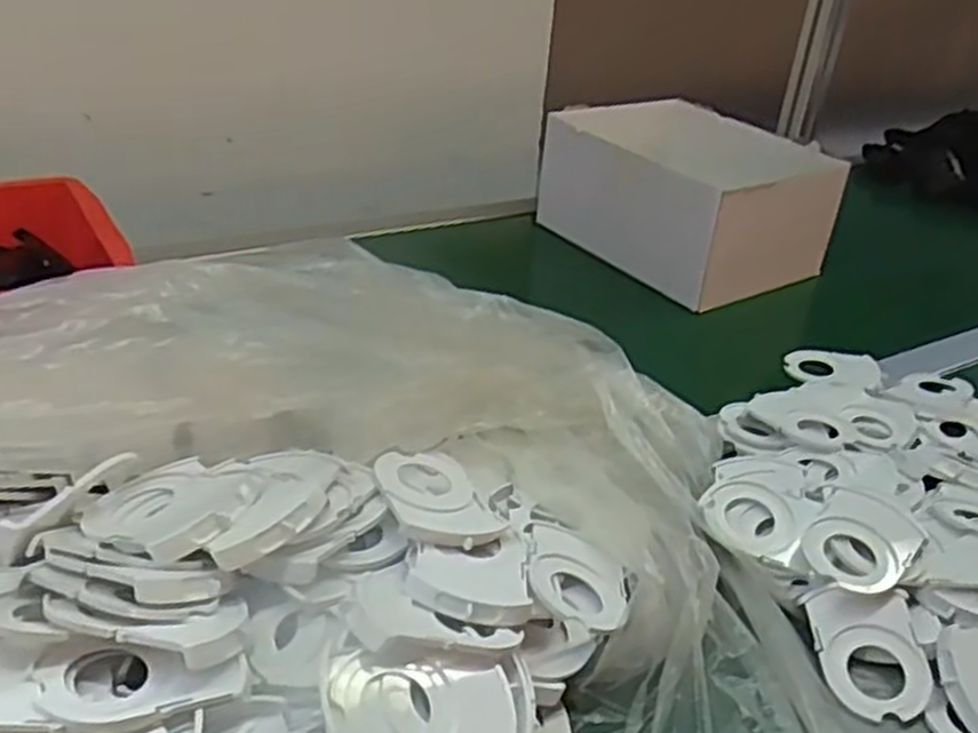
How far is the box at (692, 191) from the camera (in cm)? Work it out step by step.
Opposite edges: (543, 148), (828, 244)
True size ≈ 30.8 cm
Size in pixels = sqrt((828 - 543)^2 + (244 - 148)^2) = 301 px
Focal length ≈ 890 px
Distance from the camera = focal length * true size / size in pixels = 890 * 30.8 / 301 = 91.1 cm
